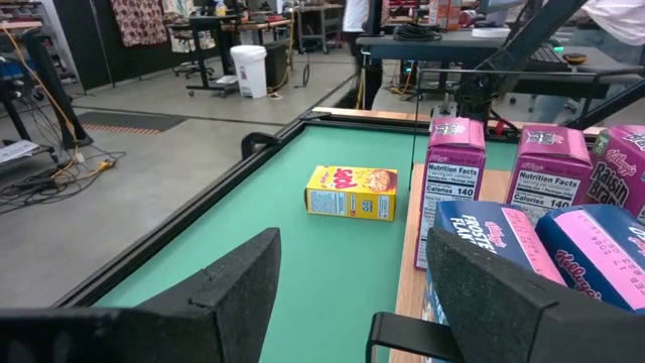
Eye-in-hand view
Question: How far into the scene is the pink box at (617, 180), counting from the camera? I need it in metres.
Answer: Roughly 0.242 metres.

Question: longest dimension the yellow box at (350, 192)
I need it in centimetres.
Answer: That's around 11.9 centimetres.

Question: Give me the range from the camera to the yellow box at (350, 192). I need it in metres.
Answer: Maybe 0.430 metres.

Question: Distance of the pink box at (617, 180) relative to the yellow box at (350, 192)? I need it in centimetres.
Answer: It comes to 26.5 centimetres.

